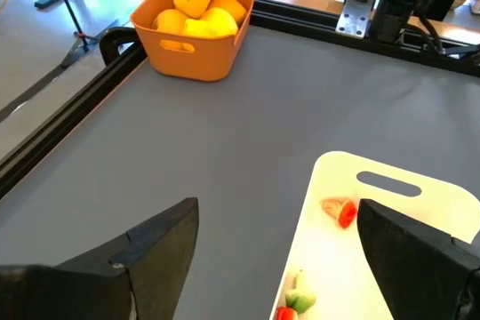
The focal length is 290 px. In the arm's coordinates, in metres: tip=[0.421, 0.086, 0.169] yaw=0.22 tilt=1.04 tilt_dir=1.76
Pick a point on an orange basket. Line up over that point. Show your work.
Orange basket: at (203, 65)
Spot straight below the gripper: (256, 316)
Error right in the picture ≈ -0.074 m
Error up in the picture ≈ 0.312 m
Picture right, in the arm's axes = (cos(yaw), sin(yaw)) = (cos(0.22), sin(0.22)) = (0.976, 0.218)
Picture up, in the arm's axes = (-sin(yaw), cos(yaw)) = (-0.218, 0.976)
Move = error right · picture right + error up · picture up = -0.074 · (0.976, 0.218) + 0.312 · (-0.218, 0.976) = (-0.140, 0.288) m
Goal = tip + move = (0.421, 0.086) + (-0.140, 0.288) = (0.281, 0.374) m
Distance to move = √((-0.140)² + 0.288²) = 0.320 m
Lined up already (within 0.02 m)? 0.320 ≥ 0.02, so no
